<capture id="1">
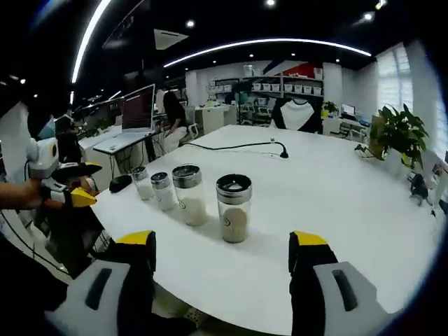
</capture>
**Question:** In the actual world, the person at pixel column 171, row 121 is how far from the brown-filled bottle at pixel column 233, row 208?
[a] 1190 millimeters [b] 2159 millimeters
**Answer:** b

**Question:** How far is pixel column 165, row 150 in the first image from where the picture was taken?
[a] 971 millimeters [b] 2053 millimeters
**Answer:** b

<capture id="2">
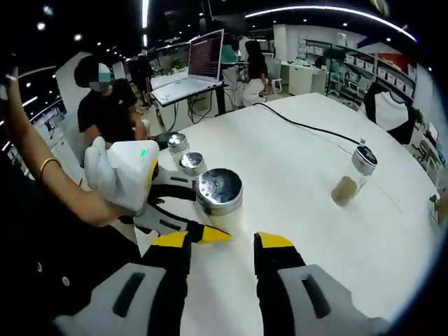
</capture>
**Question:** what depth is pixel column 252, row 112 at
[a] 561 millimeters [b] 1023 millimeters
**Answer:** a

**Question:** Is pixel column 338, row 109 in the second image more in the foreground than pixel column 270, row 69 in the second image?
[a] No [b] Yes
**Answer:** b

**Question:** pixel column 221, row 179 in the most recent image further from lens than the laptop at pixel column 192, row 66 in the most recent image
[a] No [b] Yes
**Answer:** a

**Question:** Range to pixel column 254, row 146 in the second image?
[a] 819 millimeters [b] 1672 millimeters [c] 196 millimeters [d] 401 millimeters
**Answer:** d

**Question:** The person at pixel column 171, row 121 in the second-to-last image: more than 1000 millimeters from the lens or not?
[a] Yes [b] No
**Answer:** a

